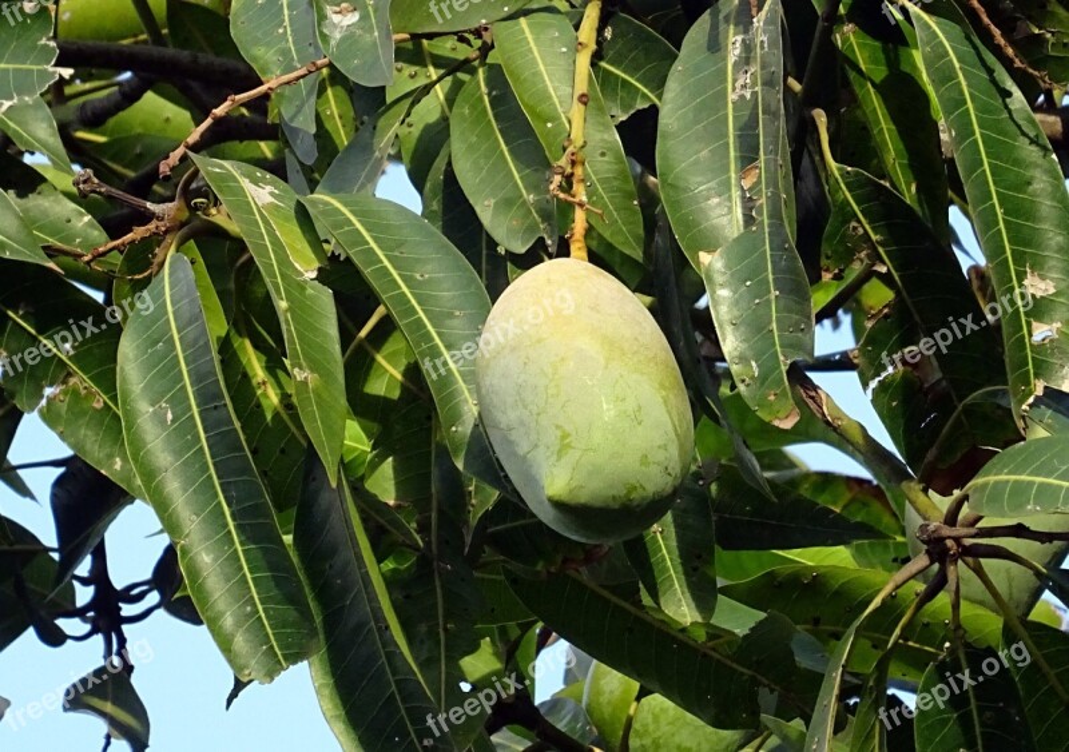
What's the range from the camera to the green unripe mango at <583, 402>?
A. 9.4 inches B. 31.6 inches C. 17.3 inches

B

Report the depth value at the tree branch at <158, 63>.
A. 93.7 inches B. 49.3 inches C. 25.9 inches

B

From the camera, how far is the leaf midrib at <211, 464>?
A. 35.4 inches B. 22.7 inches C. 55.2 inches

A

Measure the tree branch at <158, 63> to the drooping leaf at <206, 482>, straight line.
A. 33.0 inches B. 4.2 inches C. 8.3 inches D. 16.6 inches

D

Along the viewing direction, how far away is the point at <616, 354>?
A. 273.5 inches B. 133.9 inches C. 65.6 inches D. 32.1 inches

D

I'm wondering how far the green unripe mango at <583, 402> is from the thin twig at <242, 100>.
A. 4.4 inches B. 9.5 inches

B

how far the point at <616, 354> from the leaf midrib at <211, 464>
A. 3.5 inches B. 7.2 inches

B

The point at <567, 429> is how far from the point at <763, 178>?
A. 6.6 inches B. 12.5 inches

A

